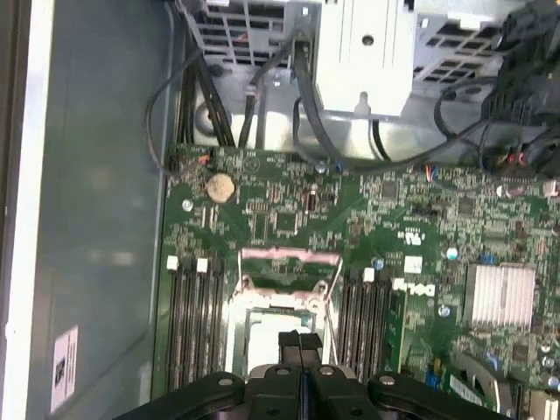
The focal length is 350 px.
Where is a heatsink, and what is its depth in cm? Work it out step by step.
Pixel: (499, 297)
Endpoints: (465, 293), (533, 299)
Span in pixels = sqrt((533 - 465)^2 + (299 - 293)^2) = 68 px
Real span: about 5.0 cm
Depth = focal length * real span / span in pixels = 350 * 5.0 / 68 = 25.7 cm
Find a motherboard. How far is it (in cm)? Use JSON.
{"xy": [421, 273], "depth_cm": 25.9}
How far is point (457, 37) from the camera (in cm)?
19.5
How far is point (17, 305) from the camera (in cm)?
10.5
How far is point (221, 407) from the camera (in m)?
0.099
